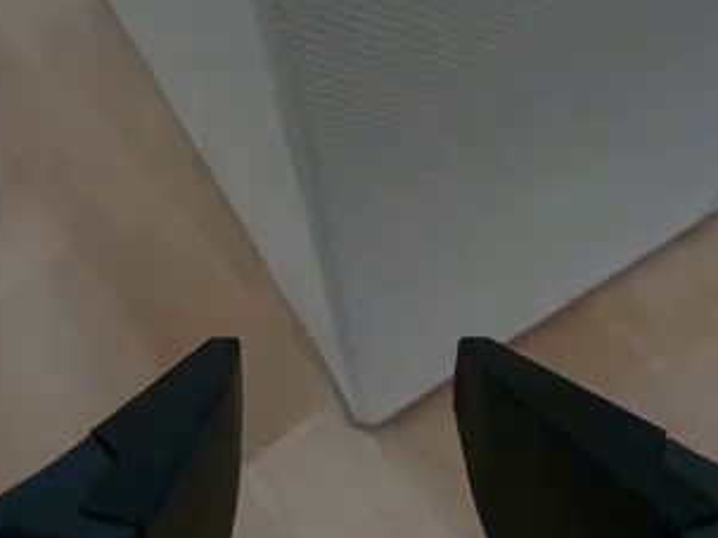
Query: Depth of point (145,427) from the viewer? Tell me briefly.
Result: Along the camera's viewing axis, point (145,427) is 74 mm out.
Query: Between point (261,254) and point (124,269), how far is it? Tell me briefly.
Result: The distance of point (124,269) from point (261,254) is about 58 mm.
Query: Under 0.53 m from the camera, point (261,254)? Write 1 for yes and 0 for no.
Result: 1
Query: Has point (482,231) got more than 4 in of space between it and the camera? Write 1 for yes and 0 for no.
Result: 1
